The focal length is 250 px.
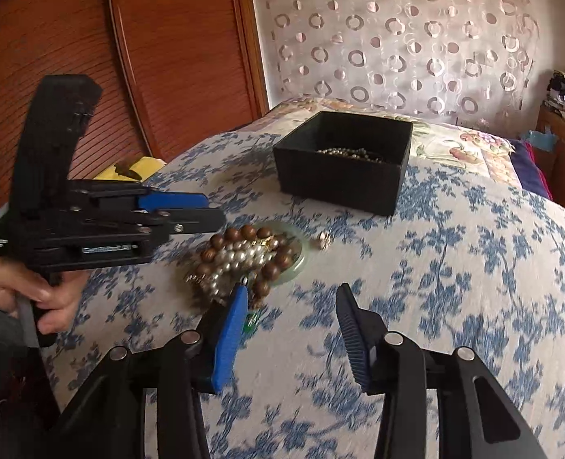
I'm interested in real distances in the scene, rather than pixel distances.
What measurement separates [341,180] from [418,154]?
0.827 m

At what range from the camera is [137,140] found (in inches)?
31.48

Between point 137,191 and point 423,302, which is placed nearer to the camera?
point 423,302

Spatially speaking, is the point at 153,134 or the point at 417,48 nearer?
the point at 153,134

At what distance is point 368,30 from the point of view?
1.375 metres

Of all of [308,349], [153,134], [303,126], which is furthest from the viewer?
[153,134]

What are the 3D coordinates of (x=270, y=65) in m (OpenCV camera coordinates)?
(-0.121, -1.525, 1.963)

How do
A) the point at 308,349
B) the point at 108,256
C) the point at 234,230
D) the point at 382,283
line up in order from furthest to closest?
1. the point at 234,230
2. the point at 382,283
3. the point at 308,349
4. the point at 108,256

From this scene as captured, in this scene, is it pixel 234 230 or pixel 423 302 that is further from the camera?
pixel 234 230

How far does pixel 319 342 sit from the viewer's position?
150mm

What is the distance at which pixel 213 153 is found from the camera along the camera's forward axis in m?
0.393

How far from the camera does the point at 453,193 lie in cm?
23.4

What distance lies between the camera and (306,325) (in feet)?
0.527

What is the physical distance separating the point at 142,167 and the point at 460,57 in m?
2.087

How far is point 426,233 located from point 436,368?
0.541ft

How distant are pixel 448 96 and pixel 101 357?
2.224m

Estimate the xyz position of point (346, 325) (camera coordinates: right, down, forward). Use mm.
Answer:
(26, 39, 94)

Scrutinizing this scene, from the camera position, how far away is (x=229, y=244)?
0.196 meters

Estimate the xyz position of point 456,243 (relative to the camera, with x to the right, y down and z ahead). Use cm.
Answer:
(15.6, 1.3, 18.5)

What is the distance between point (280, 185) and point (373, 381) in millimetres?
231

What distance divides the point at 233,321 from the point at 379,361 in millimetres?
54

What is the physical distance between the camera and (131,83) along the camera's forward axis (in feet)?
2.168

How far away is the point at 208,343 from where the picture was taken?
0.238 ft
